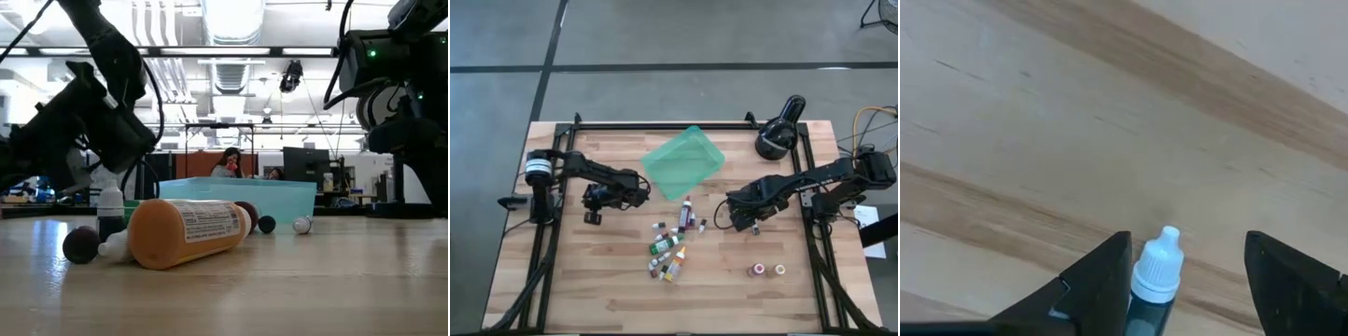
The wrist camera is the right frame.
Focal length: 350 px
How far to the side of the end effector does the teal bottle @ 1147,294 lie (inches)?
0.6 in to the left

